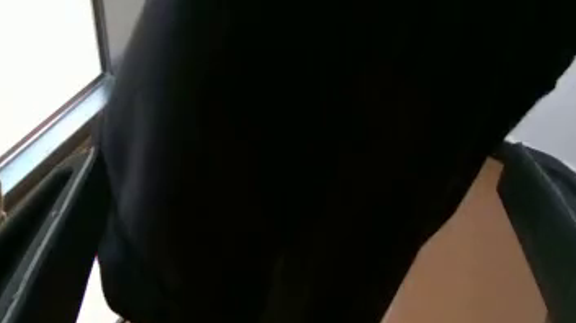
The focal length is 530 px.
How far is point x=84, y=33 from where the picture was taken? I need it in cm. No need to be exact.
Close to 147cm.
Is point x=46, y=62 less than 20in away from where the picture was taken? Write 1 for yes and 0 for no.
0
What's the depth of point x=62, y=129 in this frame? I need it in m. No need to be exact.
It's roughly 1.47m from the lens.
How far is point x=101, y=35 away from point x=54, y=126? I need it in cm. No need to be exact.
roughly 29cm
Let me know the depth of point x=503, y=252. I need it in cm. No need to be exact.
It's roughly 148cm from the lens.
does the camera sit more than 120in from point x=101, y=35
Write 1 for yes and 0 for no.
0
